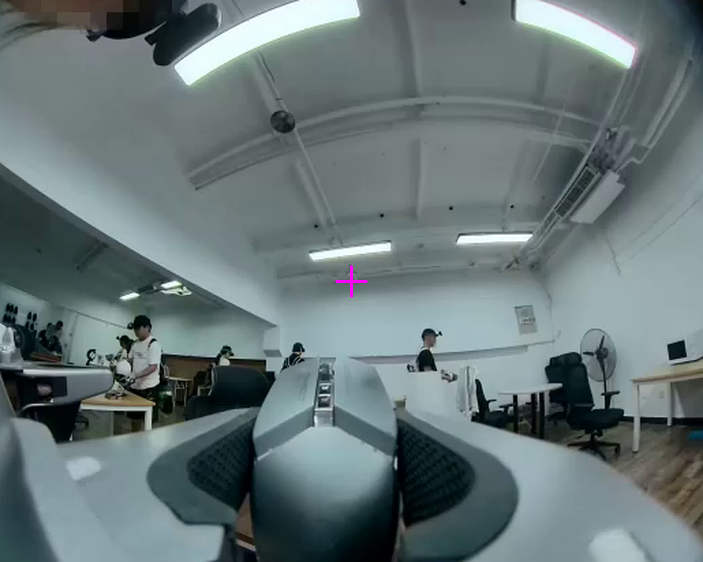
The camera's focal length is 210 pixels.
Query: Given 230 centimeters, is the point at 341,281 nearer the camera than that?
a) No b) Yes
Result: a
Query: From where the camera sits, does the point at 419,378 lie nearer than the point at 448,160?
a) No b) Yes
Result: b
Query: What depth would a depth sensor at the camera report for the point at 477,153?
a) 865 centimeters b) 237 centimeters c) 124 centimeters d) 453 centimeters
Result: b
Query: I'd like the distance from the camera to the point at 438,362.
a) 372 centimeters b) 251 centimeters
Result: a
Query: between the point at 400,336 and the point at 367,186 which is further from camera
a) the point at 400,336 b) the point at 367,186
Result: a
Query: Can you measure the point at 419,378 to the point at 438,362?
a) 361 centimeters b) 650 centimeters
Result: a
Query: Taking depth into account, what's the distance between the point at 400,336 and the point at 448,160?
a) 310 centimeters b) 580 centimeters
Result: a
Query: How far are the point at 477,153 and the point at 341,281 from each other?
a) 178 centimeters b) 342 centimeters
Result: b
